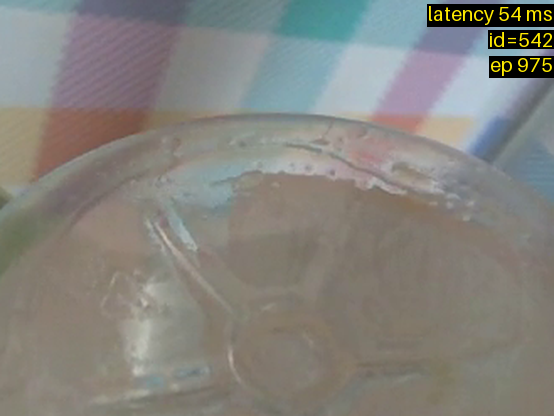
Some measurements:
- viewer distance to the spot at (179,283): 9 centimeters
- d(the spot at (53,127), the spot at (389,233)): 49 centimeters
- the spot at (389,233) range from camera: 10 centimeters
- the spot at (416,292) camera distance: 9 centimeters
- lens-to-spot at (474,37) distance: 70 centimeters
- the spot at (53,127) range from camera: 54 centimeters
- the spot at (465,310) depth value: 9 centimeters
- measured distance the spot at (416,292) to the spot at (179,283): 3 centimeters
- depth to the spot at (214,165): 10 centimeters
